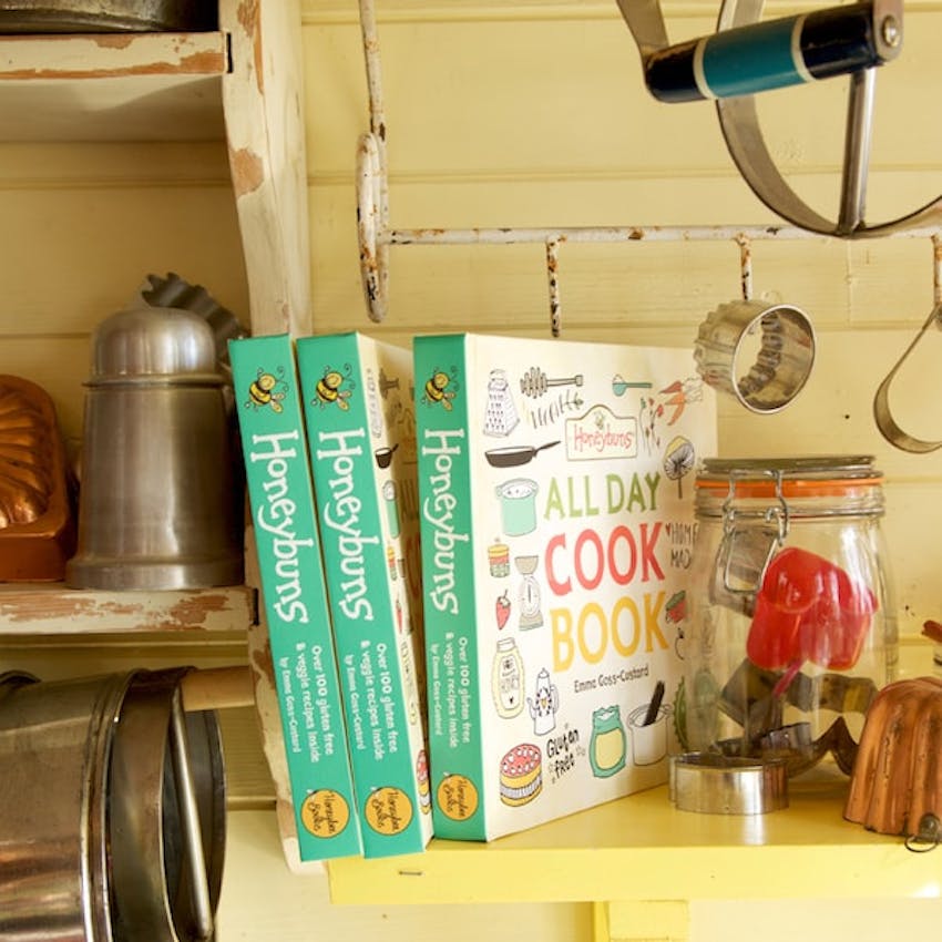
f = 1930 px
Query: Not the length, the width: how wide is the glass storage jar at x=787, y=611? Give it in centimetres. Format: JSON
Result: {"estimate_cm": 10.4}
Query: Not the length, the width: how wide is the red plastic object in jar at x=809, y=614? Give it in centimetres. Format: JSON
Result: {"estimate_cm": 6.6}
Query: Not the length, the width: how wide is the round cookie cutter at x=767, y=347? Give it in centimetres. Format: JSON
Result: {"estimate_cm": 6.3}
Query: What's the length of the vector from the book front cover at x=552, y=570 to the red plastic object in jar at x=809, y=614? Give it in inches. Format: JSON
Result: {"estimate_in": 5.2}
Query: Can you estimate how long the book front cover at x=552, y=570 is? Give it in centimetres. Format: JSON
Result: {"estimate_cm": 24.0}
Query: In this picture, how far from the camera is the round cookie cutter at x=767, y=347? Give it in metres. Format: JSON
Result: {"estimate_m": 1.041}
